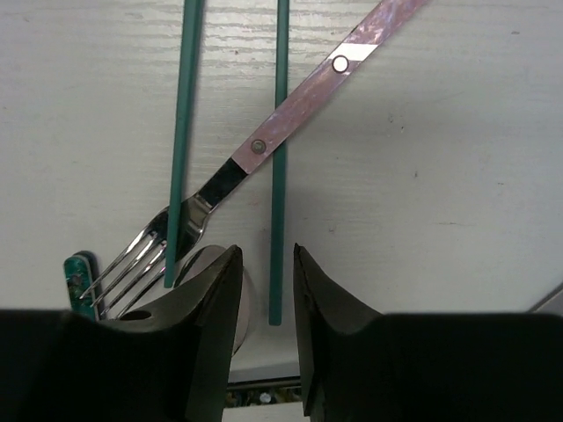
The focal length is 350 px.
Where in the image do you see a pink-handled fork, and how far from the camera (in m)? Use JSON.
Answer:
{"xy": [299, 100], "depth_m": 0.148}

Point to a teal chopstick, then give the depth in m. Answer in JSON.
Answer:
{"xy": [280, 158], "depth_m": 0.159}

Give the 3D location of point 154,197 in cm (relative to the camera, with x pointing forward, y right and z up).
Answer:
(16.9, -6.3, 0.9)

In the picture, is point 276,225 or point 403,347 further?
point 276,225

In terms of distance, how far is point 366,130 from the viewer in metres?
0.156

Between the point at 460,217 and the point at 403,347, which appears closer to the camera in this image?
the point at 403,347

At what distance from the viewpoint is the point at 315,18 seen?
0.141 m

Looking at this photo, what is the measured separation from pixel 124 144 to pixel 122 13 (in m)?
0.055

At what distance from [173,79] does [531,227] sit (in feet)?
0.610

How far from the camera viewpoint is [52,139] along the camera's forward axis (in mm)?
160

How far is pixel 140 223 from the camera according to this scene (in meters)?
0.174

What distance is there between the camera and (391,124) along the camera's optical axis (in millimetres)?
155

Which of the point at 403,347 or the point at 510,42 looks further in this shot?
the point at 510,42

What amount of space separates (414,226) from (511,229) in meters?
0.049

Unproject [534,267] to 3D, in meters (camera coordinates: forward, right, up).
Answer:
(0.179, 0.133, -0.027)

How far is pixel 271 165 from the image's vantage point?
6.41 inches

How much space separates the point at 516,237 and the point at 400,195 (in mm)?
66

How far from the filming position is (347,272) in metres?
0.182

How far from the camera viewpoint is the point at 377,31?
0.142 meters
